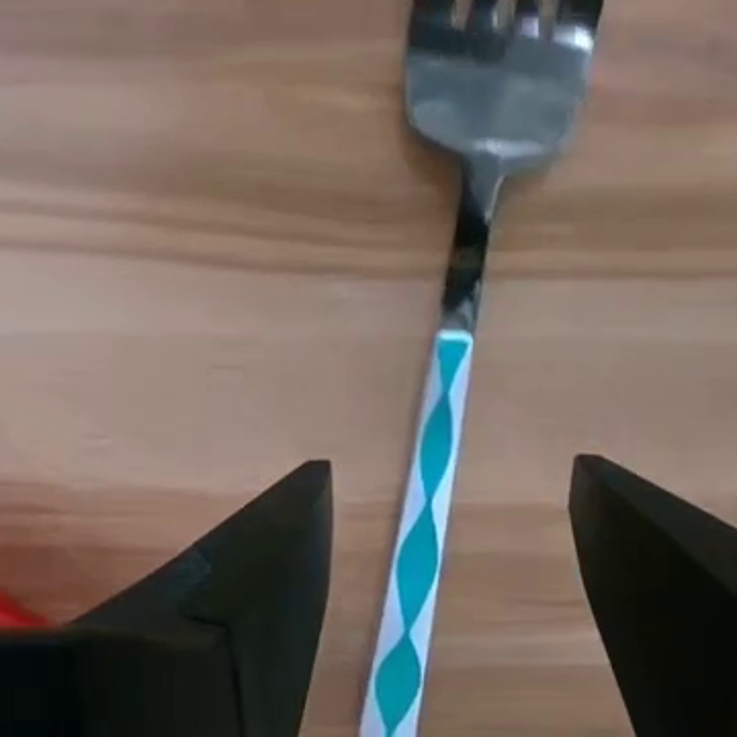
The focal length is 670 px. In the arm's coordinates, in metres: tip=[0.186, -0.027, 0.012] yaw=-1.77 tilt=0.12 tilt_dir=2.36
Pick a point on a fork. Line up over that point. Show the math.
Fork: at (457, 308)
Where the gripper would land: (448, 414)
Error right in the picture ≈ 0.001 m
Error up in the picture ≈ 0.022 m
Picture right, in the arm's axes = (cos(yaw), sin(yaw)) = (cos(-1.77), sin(-1.77)) = (-0.198, -0.980)
Picture up, in the arm's axes = (-sin(yaw), cos(yaw)) = (0.980, -0.198)
Move = error right × picture right + error up × picture up = 0.001 × (-0.198, -0.980) + 0.022 × (0.980, -0.198) = (0.021, -0.005) m
Goal = tip + move = (0.186, -0.027) + (0.021, -0.005) = (0.207, -0.032) m
Distance to move = √(0.021² + (-0.005)²) = 0.022 m
Lined up to begin with (within 0.02 m)? 0.022 ≥ 0.02, so no
